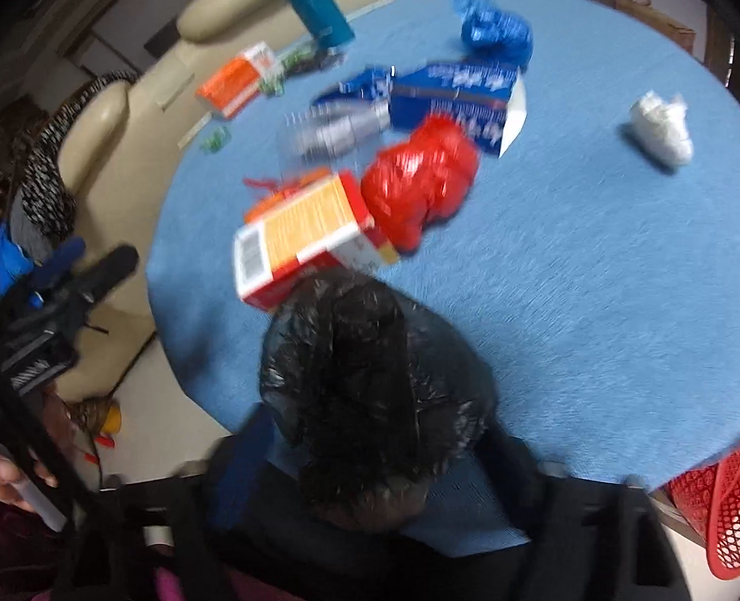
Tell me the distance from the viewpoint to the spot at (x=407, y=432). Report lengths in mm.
About 80 mm.
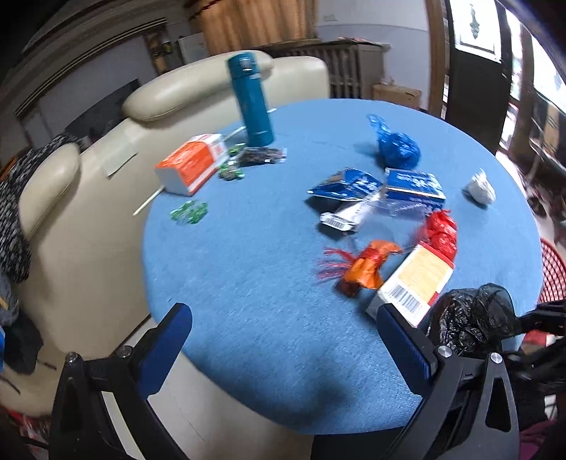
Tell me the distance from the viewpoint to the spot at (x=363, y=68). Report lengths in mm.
About 1371 mm.
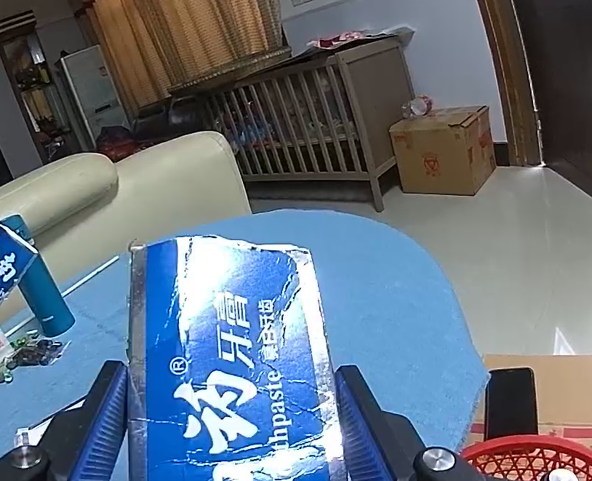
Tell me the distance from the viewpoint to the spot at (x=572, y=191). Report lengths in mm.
About 1858 mm.
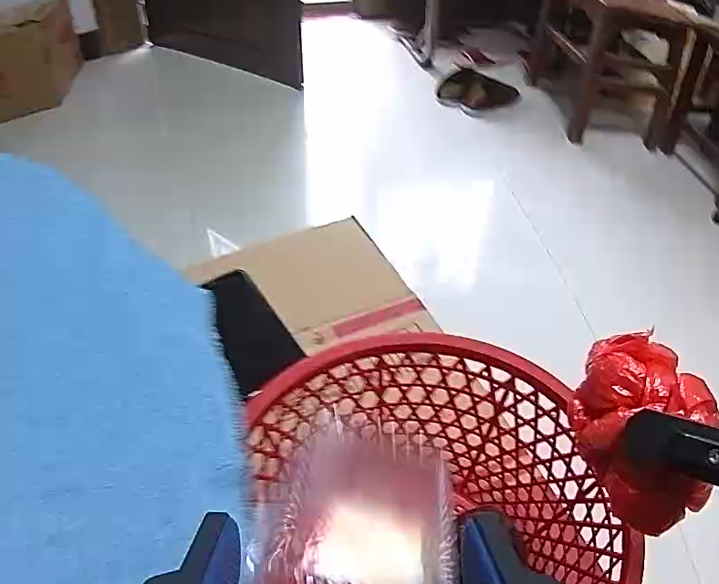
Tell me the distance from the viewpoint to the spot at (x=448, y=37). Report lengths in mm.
About 2090 mm.
